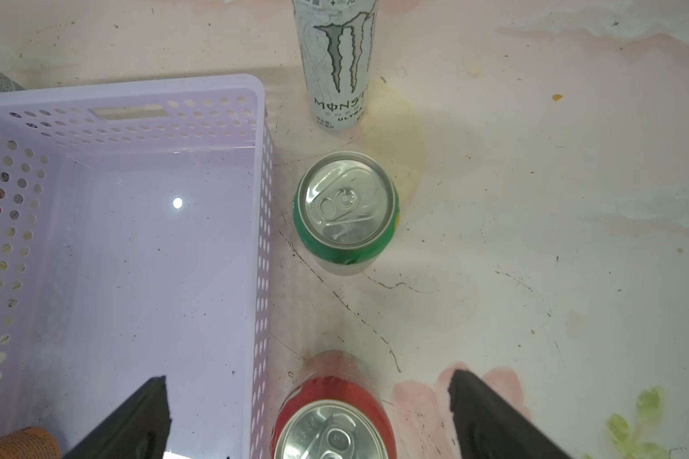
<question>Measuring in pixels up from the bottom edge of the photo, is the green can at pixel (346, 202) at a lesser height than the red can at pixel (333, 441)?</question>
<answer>No.</answer>
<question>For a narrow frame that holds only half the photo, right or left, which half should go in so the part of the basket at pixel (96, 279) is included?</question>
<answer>Left.</answer>
